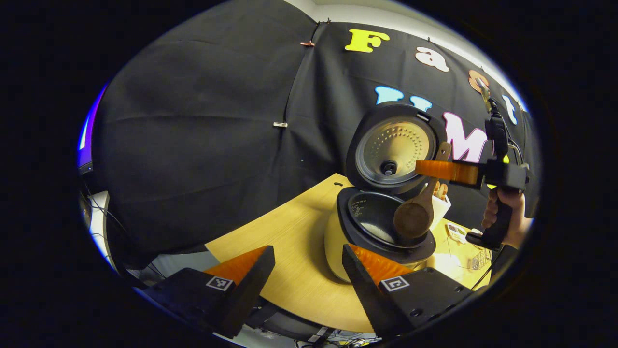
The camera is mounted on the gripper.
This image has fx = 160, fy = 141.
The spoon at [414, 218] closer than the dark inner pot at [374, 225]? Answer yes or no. yes
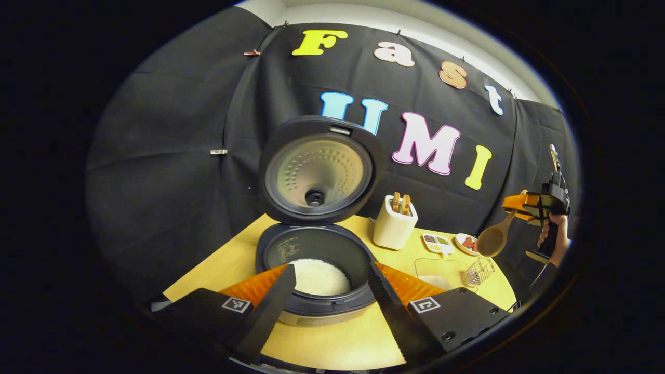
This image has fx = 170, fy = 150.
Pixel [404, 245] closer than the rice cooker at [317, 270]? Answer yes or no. no
